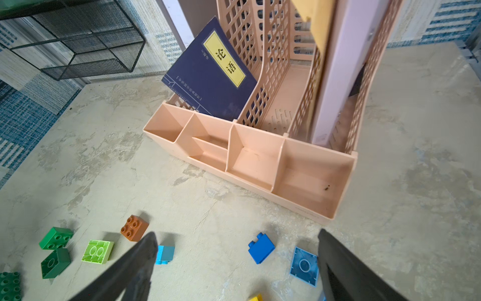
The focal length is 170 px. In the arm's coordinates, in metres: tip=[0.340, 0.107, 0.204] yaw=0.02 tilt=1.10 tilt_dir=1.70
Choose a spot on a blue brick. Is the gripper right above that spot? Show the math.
Blue brick: at (261, 247)
Going straight down, the gripper lands at: (265, 266)
Offset right in the picture ~ -0.002 m
Offset up in the picture ~ 0.019 m
Picture right, in the arm's axes = (cos(yaw), sin(yaw)) = (cos(0.02), sin(0.02)) = (1.000, 0.020)
Picture up, in the arm's axes = (-sin(yaw), cos(yaw)) = (-0.020, 1.000)
Move = offset right * picture right + offset up * picture up = -0.002 * (1.000, 0.020) + 0.019 * (-0.020, 1.000) = (-0.002, 0.019) m
Goal = tip + move = (0.340, 0.107) + (-0.002, 0.019) = (0.338, 0.126) m
Distance to move = sqrt((-0.002)**2 + 0.019**2) = 0.019 m
Lined up (within 0.02 m)? 0.019 < 0.02, so yes
